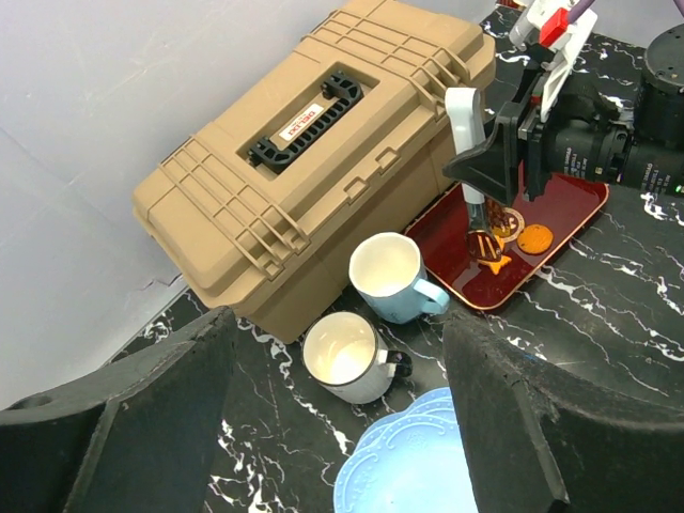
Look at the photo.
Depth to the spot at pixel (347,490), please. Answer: About 31.8 cm from the camera.
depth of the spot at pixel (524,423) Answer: Roughly 8.3 cm from the viewpoint.
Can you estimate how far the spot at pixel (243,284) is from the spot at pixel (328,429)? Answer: roughly 21.9 cm
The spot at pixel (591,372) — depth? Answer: Its depth is about 49.8 cm.
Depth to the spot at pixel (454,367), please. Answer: Depth: 13.4 cm.
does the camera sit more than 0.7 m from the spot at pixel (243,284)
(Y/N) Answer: N
